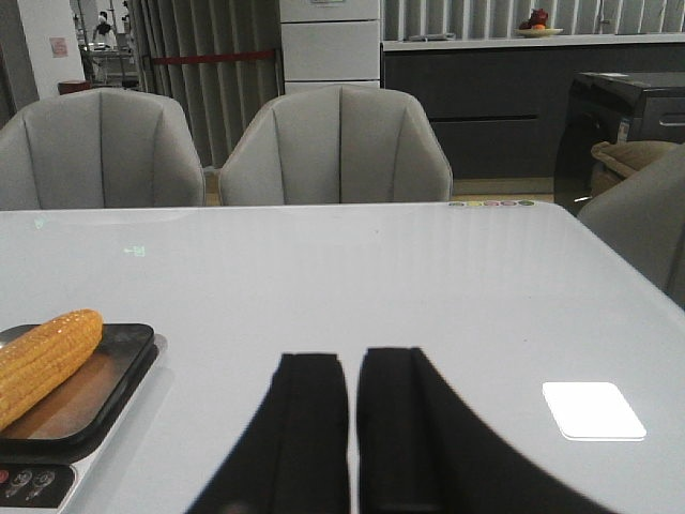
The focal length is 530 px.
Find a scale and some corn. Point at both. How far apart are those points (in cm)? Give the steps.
Scale: pixel (54, 444), depth ≈ 33.3 cm
Corn: pixel (48, 353), depth ≈ 36.5 cm
Difference in the image plane ≈ 5.5 cm
Depth difference = 36.5 - 33.3 = 3.2 cm
Straight-line distance = sqrt(difference in the image plane^2 + depth difference^2) = sqrt(5.5^2 + 3.2^2) = 6.4 cm
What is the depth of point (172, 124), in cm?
113.8
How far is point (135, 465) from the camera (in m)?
0.359
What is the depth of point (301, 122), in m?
1.168
